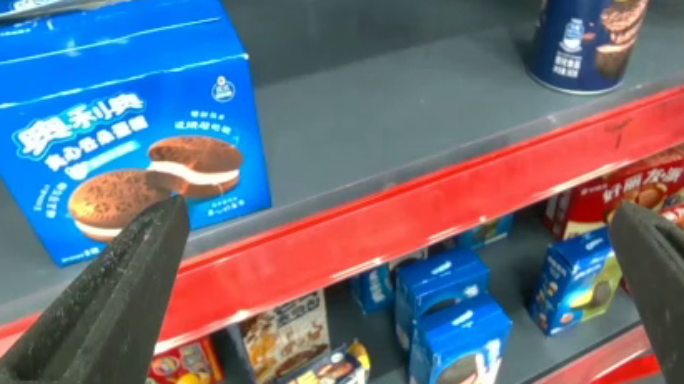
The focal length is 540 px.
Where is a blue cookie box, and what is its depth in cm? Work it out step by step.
Pixel: (446, 276)
Edge pixels: (395, 314), (477, 256)
Size in the image = √((477 − 395)² + (314 − 256)²) = 100 px
Actual size ≈ 11.8 cm
Distance = focal length × actual size ÷ size in the image = 540 × 11.8 ÷ 100 = 63.7 cm
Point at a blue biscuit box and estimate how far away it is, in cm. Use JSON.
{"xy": [579, 271], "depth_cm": 63.6}
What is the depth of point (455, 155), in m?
0.318
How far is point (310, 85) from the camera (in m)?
0.372
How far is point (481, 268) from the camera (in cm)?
61.8
